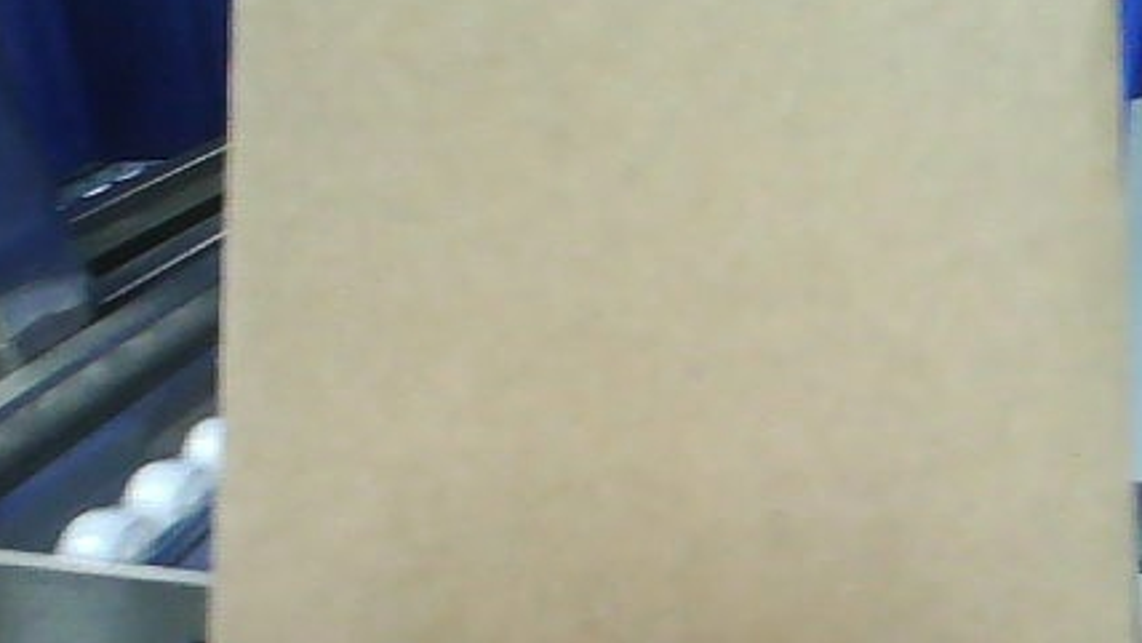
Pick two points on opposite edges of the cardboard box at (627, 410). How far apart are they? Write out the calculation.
Real size ≈ 5.7 cm
Edge pixels: (225, 410), (1127, 410)
Apparent size = 1127 − 225 = 902 px
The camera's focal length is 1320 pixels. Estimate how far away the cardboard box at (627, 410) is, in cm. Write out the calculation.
Depth = focal length × real size / apparent size = 1320 × 5.7 / 902 = 8.3 cm
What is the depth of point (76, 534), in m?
0.42
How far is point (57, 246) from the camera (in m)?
0.53
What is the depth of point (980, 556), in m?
0.08
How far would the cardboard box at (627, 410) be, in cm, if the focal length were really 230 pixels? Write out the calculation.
Depth = focal length × real size / apparent size = 230 × 5.7 / 902 = 1.5 cm
